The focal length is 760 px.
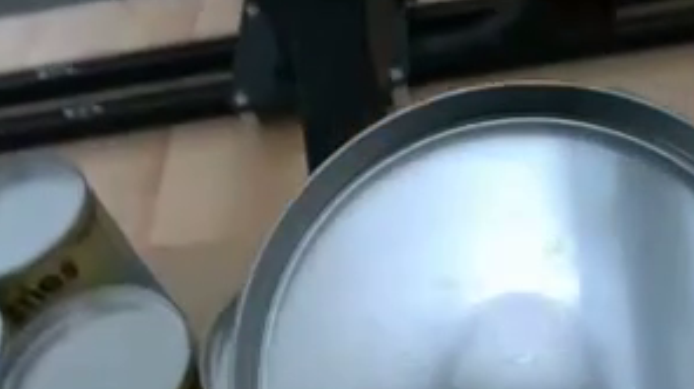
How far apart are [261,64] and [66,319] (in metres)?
0.32

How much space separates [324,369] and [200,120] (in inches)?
19.92

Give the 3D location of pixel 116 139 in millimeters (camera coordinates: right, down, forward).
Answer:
(-161, -37, 584)

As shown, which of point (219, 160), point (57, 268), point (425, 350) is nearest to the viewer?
point (425, 350)

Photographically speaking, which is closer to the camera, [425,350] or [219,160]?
[425,350]

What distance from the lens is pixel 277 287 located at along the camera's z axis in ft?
0.29

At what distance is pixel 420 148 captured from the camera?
0.306ft

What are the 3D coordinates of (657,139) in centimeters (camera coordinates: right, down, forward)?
(3.7, -0.7, 8.8)

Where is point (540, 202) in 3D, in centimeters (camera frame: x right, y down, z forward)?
(2.3, 0.1, 8.7)

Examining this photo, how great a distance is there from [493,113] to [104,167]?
1.659 ft

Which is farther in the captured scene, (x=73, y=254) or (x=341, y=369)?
(x=73, y=254)

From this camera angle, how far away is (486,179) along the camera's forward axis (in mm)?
90

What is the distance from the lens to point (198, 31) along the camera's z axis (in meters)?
0.66

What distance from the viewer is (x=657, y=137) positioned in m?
0.09

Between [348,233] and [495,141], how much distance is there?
0.82 inches

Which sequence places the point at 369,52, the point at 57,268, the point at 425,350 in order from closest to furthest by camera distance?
the point at 425,350, the point at 369,52, the point at 57,268

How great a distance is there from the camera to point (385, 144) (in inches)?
3.69

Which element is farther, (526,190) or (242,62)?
(242,62)

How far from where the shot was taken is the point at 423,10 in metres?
0.58

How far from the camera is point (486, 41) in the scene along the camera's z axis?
0.53m

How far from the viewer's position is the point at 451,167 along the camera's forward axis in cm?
9.2

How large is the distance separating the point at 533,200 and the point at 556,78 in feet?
1.51
